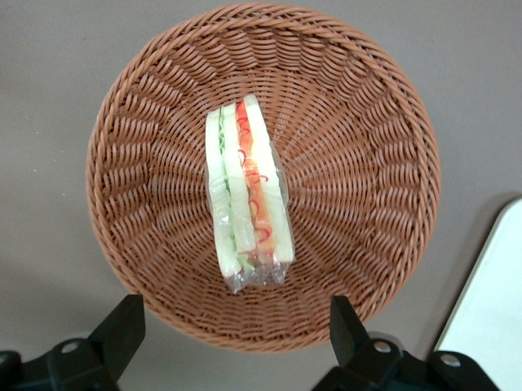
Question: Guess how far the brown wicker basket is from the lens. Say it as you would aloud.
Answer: twenty-nine centimetres

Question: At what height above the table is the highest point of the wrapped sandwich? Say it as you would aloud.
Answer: thirteen centimetres

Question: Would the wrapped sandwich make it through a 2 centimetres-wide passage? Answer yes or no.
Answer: no

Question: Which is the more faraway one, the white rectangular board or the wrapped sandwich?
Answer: the white rectangular board

